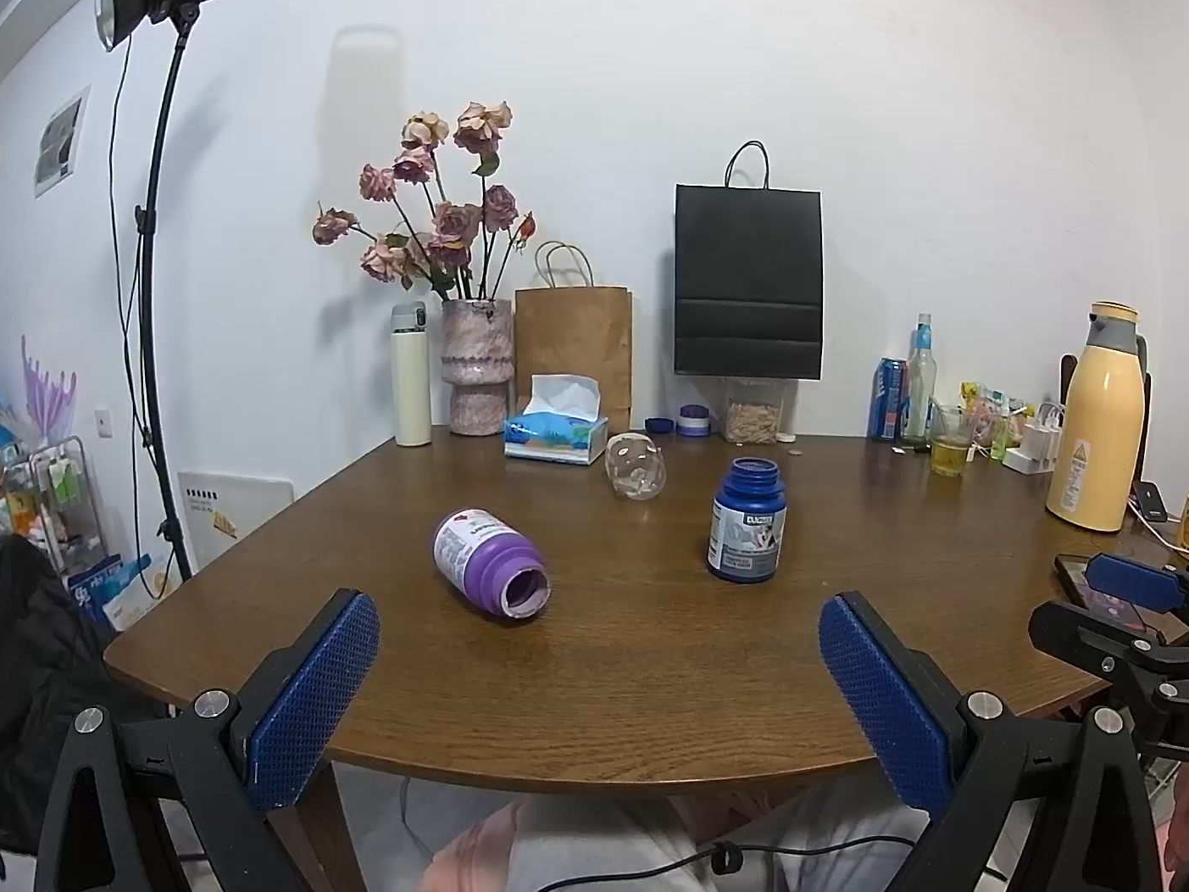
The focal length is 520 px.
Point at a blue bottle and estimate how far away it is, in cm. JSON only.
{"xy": [747, 519], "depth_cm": 40.7}
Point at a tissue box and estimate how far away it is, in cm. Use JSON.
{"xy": [555, 432], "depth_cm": 74.3}
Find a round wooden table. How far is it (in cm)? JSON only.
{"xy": [686, 666], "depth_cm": 31.7}
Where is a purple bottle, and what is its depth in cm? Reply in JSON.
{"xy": [489, 553], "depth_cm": 35.2}
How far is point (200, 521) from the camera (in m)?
1.096
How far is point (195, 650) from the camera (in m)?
0.272
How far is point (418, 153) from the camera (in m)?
0.660
